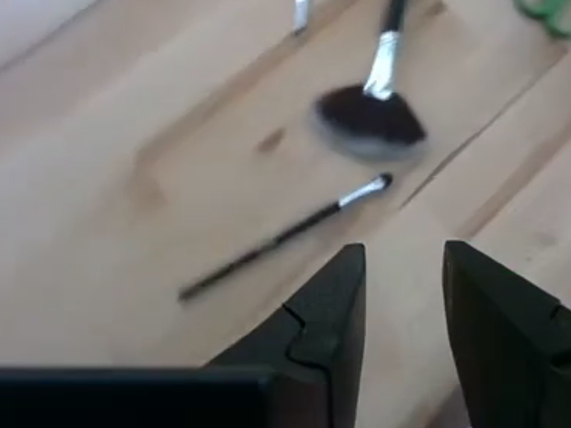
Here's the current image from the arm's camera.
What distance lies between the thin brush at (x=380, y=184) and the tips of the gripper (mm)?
195 mm.

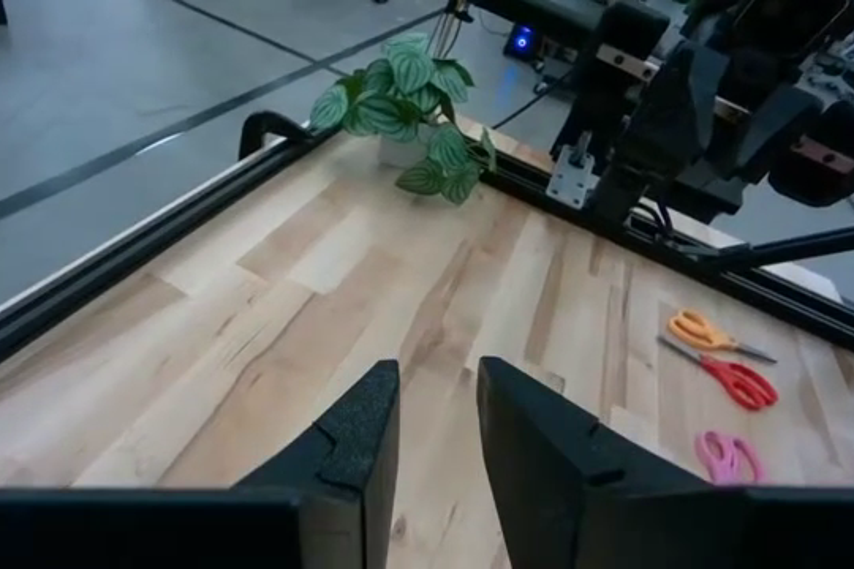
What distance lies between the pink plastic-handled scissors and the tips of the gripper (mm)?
446 mm.

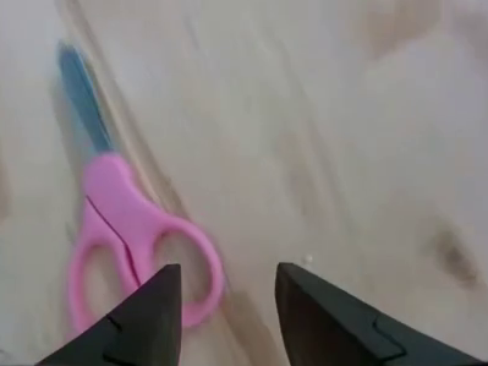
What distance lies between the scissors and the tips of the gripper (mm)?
52 mm.

